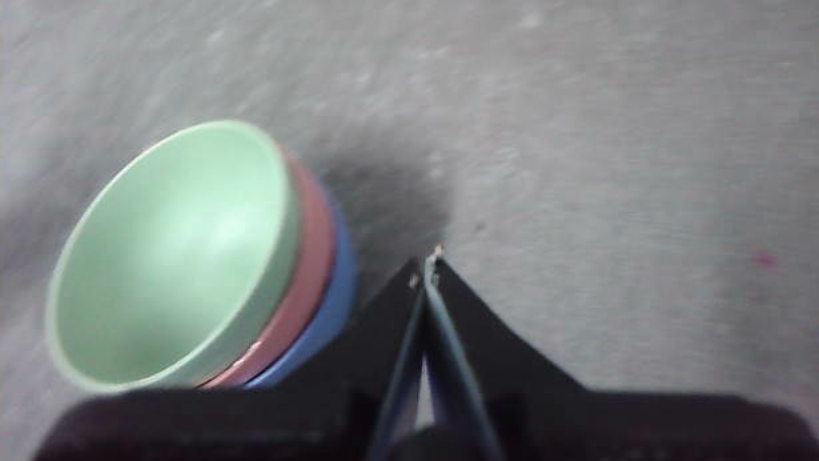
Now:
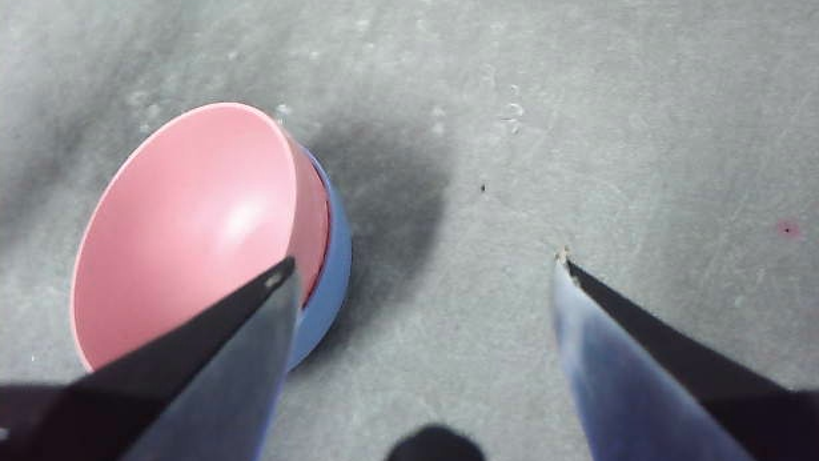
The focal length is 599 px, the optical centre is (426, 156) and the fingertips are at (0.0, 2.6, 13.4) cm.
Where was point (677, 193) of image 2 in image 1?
[659, 229]
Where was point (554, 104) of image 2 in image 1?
[544, 149]
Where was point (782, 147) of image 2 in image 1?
[756, 185]
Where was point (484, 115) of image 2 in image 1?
[478, 159]
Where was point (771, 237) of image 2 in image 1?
[751, 269]
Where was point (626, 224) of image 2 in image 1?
[615, 258]
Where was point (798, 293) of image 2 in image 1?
[777, 320]
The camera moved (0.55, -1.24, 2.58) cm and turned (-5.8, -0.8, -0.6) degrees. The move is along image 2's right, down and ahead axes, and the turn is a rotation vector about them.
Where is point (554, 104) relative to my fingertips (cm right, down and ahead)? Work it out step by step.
Match in image 1: (544, 149)
Lens distortion: small
With the camera's turn undone = (544, 149) rotated by (5.8, 0.8, 0.6) degrees = (554, 89)
Disparity in y = 89 - 104 = -15 px
Pixels from centre = 89 - 156 = -67 px
Depth = (focal length * move down - pixels from centre * move ahead) / disparity = (599 * (-1.24) - (-67) * 2.58) / (-15) = (-742.76 - (-172.86)) / (-15) = -569.9 / (-15) = 38.0 cm
Right of the camera = (x - centre x) * depth / focal length = (554 - 426) * 38.0 / 599 = 8.1 cm
Down from the camera = (y - centre y) * depth / focal length = (104 - 156) * 38.0 / 599 = -3.3 cm
From the fingertips = (right, down, depth) - fingertips = (8.1, -3.3, 38.0) - (0.0, 2.6, 13.4) = (8.1, -5.9, 24.6) cm
Between the fingers? no
